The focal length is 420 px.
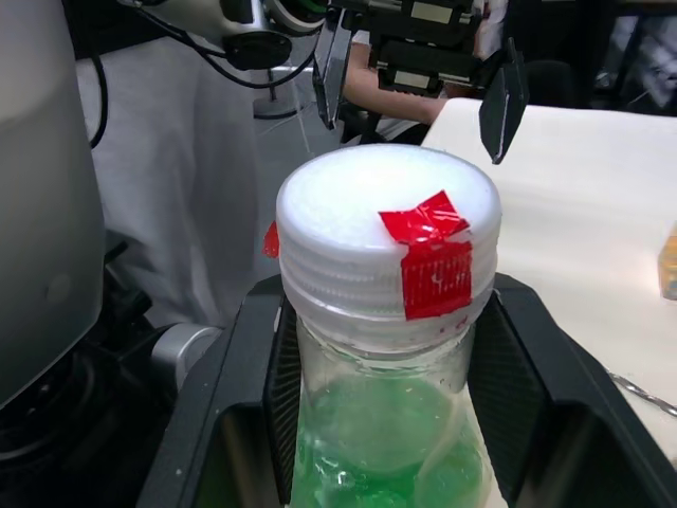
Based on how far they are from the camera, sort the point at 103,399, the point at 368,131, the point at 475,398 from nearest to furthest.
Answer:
the point at 475,398 → the point at 103,399 → the point at 368,131

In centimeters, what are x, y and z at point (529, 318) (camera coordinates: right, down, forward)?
(3.0, 1.1, 6.6)

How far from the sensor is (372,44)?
20.1 cm

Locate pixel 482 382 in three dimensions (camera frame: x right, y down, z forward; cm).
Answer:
(2.6, 2.4, 7.6)

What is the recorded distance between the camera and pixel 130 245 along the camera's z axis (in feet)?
2.145

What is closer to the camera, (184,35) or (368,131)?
(184,35)

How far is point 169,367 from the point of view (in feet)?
1.389

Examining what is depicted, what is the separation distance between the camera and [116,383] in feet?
1.251

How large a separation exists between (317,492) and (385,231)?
2.64 inches

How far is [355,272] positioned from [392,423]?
0.039 m

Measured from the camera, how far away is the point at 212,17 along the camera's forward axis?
304mm

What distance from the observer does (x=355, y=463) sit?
0.287ft

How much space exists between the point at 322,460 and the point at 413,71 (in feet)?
0.595

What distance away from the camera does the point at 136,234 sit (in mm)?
647

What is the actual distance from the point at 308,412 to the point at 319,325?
3.4cm

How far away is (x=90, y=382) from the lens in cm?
35.6

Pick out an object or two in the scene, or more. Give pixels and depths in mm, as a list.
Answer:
- cap [388, 236]: 56 mm

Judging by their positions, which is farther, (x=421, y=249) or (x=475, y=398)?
(x=475, y=398)
